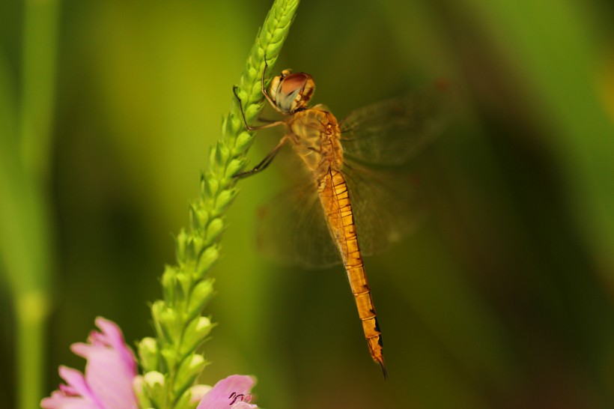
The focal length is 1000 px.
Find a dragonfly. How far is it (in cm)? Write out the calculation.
Pixel: (346, 181)
Edges: (308, 73), (384, 377)
Size in pixels = sqrt((384 - 308)^2 + (377 - 73)^2) = 313 px
True size: about 4.6 cm
Distance = focal length * true size / size in pixels = 1000 * 4.6 / 313 = 14.7 cm
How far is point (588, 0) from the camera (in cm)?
18.3
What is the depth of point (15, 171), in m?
0.148
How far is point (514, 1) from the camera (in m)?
0.171
